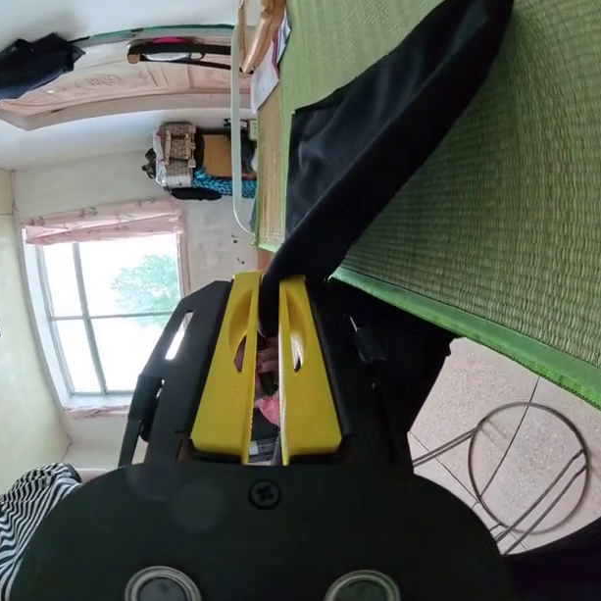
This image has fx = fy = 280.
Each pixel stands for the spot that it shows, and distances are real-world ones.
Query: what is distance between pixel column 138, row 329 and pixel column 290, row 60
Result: around 3.94 meters
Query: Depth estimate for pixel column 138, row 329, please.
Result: around 3.55 meters
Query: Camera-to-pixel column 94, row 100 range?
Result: around 1.42 meters
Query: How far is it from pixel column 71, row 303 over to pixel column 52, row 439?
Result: around 2.35 meters
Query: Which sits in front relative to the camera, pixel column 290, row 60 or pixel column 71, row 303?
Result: pixel column 290, row 60
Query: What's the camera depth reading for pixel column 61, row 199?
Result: around 2.47 meters
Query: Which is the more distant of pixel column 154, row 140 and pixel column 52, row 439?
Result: pixel column 52, row 439
